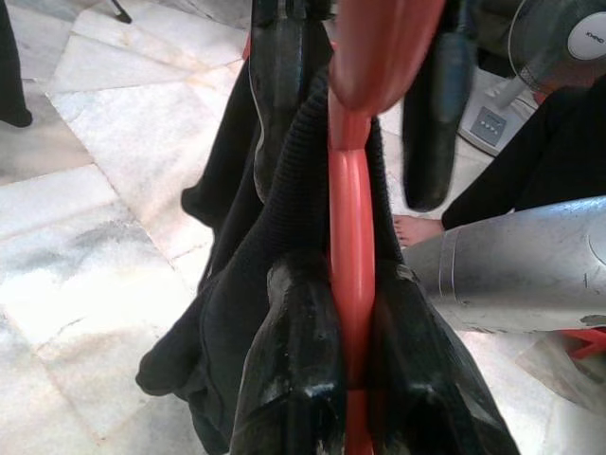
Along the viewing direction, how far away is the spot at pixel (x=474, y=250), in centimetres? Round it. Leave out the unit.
29
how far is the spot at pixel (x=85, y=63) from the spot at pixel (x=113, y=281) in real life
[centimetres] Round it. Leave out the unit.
63
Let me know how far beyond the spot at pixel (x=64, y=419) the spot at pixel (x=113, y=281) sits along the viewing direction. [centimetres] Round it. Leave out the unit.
13
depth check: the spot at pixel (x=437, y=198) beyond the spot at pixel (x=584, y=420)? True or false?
false
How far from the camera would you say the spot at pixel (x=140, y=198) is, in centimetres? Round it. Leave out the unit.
87
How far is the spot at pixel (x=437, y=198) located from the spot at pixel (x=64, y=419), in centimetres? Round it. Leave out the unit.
77
